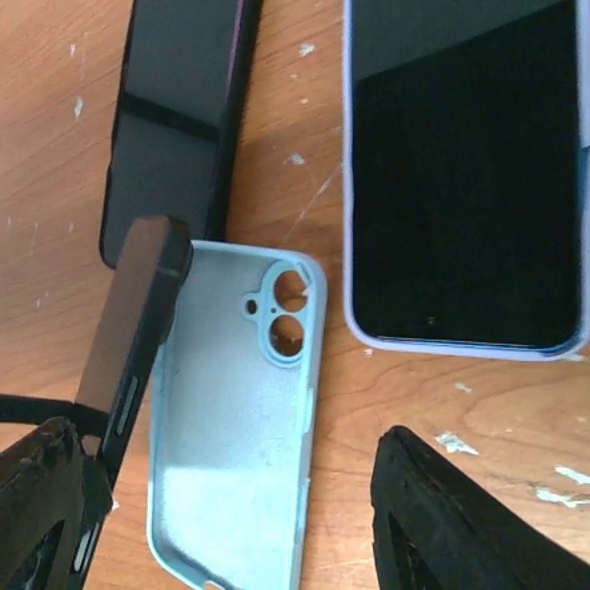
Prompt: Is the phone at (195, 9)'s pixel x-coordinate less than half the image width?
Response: yes

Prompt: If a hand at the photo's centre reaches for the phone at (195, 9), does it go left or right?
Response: left

